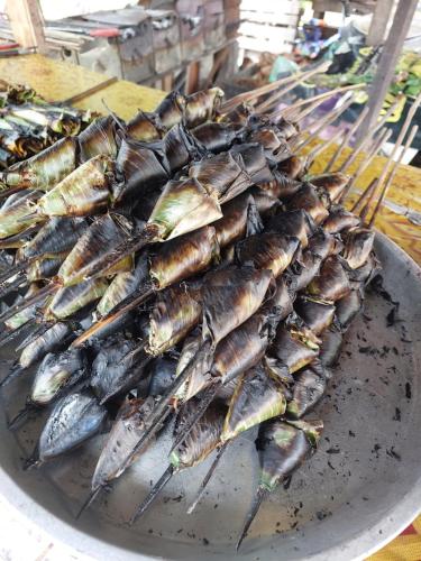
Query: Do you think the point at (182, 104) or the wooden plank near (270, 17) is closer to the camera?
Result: The point at (182, 104)
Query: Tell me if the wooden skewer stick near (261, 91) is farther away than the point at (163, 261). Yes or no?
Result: Yes
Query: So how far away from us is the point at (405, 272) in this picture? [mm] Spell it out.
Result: Seven hundred thirty-nine millimetres
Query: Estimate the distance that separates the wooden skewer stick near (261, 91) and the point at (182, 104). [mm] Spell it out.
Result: Two hundred thirty-eight millimetres
